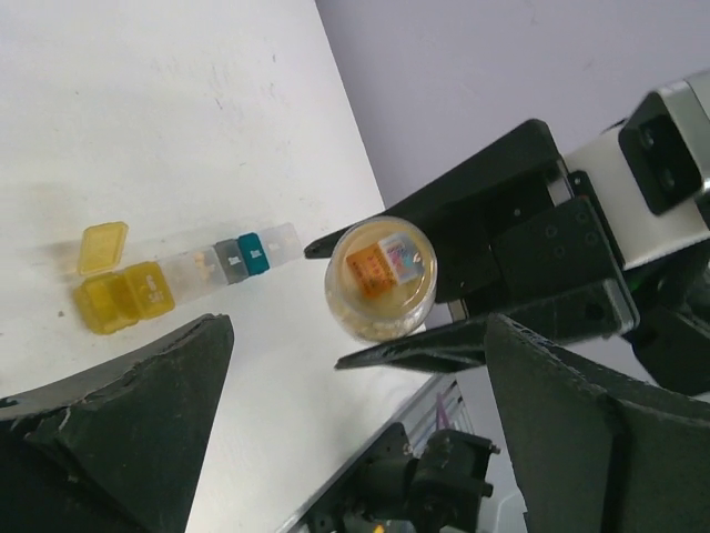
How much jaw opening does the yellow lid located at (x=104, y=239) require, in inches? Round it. I'd put it at 1in.
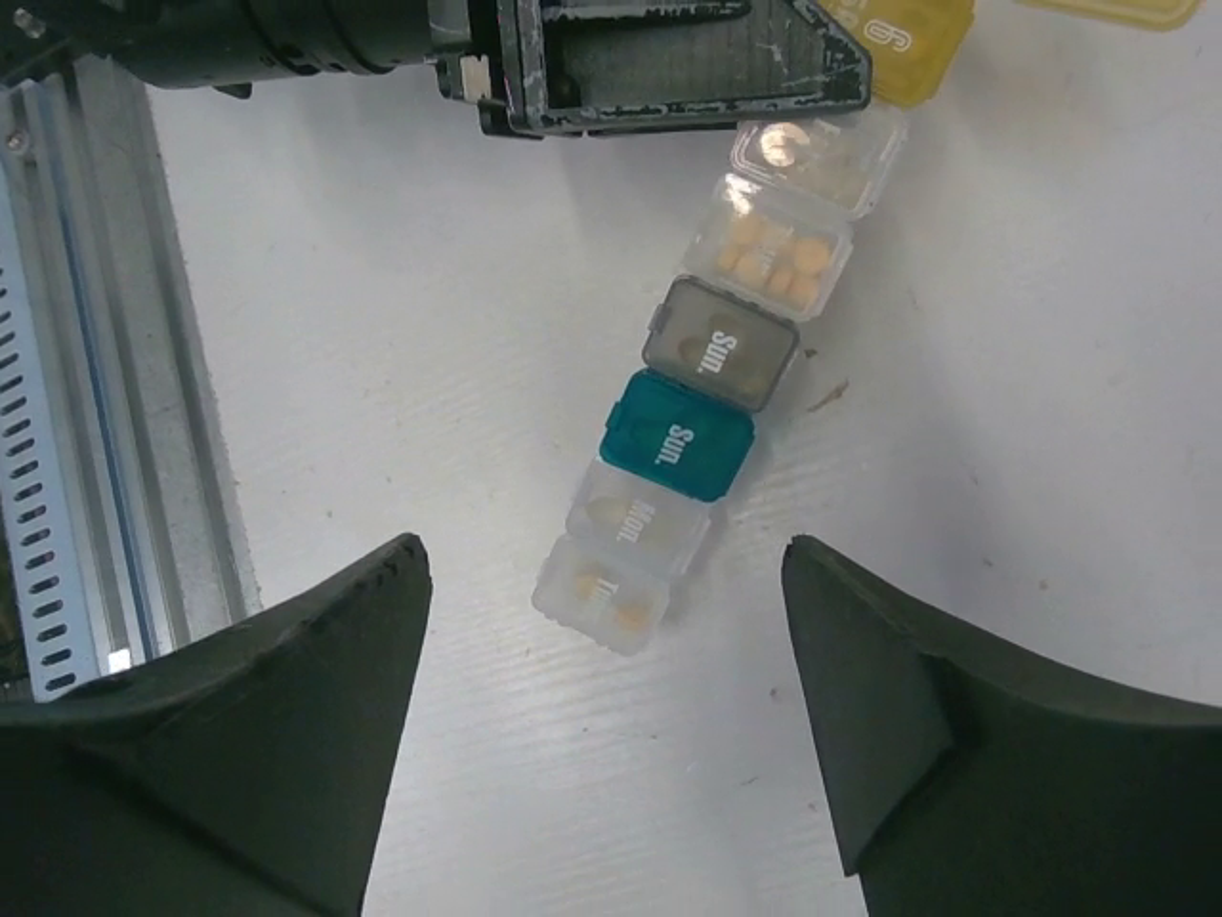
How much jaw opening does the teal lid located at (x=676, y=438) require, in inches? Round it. I'd put it at 1in.
